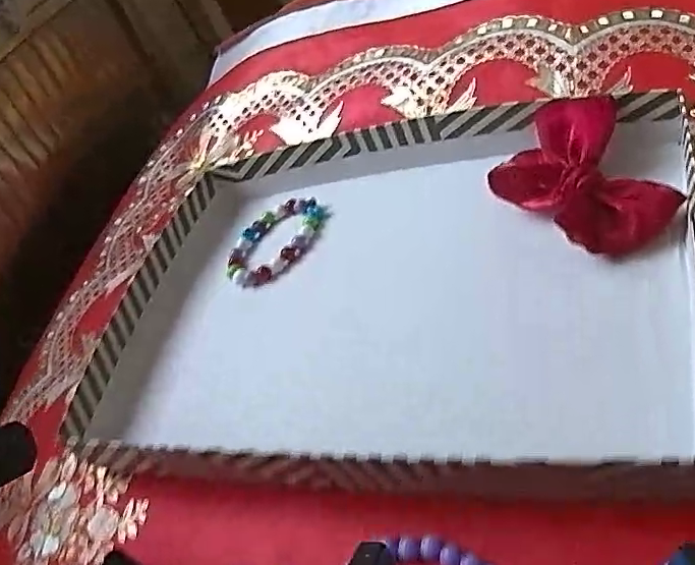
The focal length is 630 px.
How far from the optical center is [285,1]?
0.921 metres

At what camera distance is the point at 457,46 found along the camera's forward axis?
444 millimetres

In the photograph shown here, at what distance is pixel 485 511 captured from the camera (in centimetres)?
22.2

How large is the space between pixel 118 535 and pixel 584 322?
264 millimetres

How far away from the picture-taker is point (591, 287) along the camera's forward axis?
0.894 ft

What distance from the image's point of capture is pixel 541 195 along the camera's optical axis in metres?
0.316

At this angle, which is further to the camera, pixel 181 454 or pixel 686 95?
pixel 686 95

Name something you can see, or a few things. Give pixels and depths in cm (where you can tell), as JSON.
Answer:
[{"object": "multicoloured bead bracelet", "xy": [276, 243]}, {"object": "red bow", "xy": [592, 177], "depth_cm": 29.5}]

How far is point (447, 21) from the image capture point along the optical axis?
1.525 ft

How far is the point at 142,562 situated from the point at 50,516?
105mm

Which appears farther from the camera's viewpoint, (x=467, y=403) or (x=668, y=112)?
(x=668, y=112)

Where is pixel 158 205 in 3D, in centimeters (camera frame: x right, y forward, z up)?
(-17.6, 55.8, 7.4)

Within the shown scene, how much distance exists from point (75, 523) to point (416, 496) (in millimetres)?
221

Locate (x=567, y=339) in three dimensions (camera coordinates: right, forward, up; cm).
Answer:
(9.5, 25.9, -2.4)

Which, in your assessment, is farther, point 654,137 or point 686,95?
point 686,95

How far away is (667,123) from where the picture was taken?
1.024 feet

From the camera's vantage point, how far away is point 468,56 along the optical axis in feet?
1.416

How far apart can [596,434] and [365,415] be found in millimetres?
105
